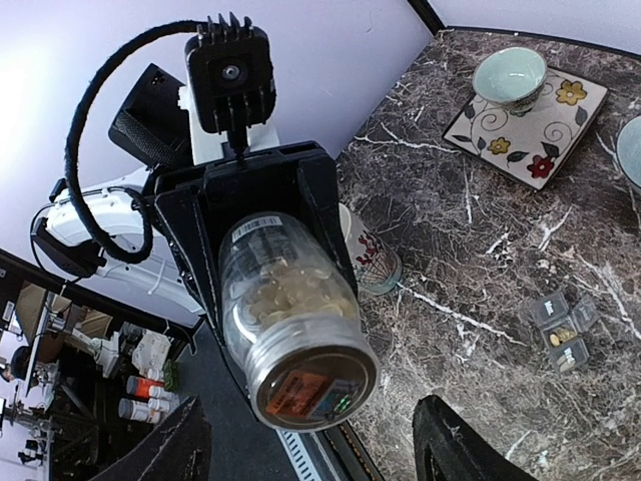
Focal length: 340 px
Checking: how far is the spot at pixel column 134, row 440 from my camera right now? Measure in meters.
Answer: roughly 2.508 m
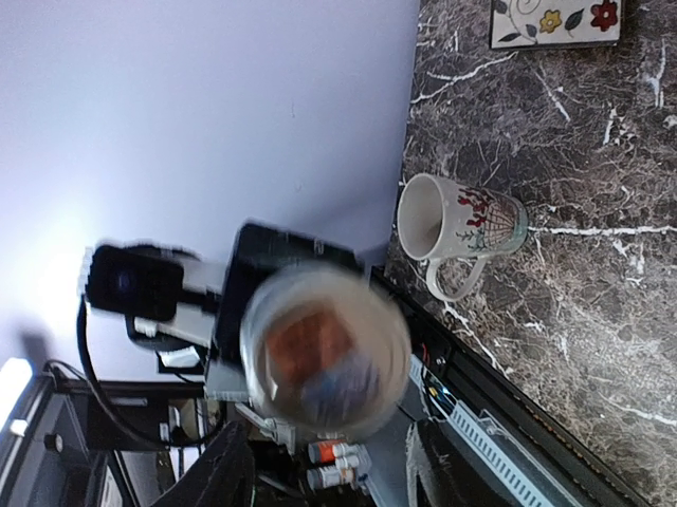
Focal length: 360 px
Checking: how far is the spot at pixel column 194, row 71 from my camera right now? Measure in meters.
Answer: roughly 0.556 m
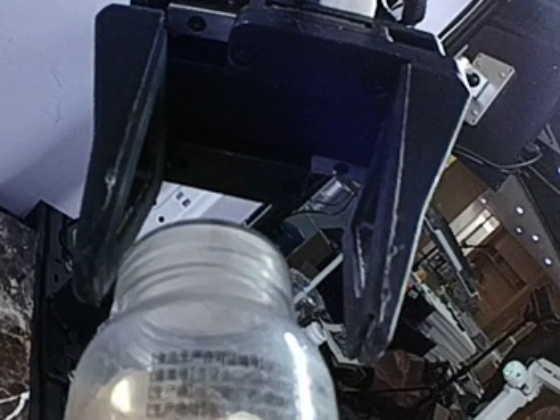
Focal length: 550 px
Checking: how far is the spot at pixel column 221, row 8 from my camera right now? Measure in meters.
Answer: roughly 0.164 m
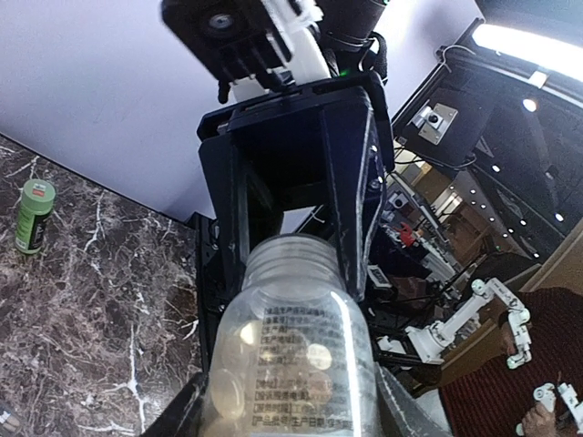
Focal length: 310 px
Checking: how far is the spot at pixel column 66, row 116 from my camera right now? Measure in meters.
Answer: roughly 0.551 m
